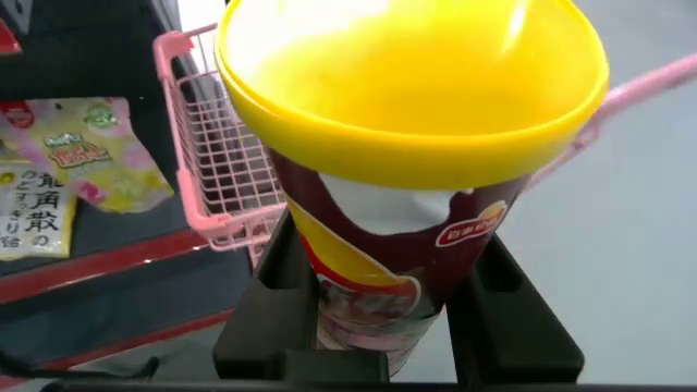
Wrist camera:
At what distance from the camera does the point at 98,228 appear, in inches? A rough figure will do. 23 in.
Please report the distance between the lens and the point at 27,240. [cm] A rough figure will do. 55 cm.
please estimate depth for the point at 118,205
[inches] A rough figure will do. 23 in.
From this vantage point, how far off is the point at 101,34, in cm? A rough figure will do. 57 cm.
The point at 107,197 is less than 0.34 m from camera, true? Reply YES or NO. NO.
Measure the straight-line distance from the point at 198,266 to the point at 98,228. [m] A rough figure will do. 0.41 m.
